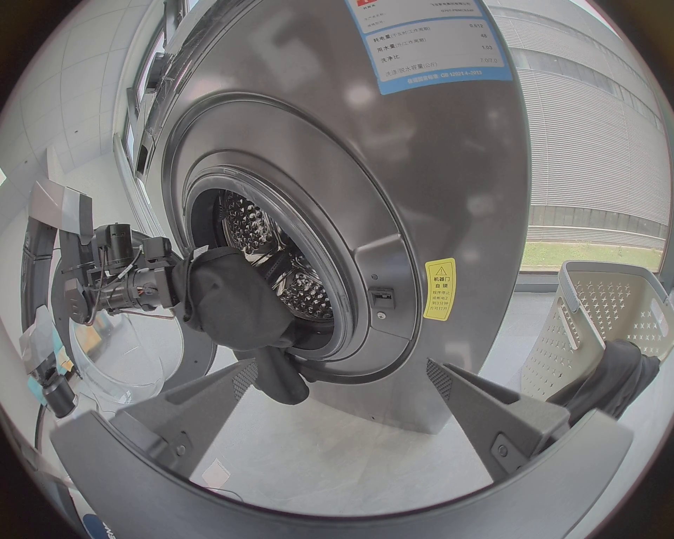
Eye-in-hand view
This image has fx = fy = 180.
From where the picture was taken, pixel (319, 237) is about 14.5 cm away.
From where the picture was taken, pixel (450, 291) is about 11.1 cm away.
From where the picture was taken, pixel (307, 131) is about 9.6 cm away.
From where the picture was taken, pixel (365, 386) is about 26.0 cm away.
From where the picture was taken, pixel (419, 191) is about 8.8 cm away.
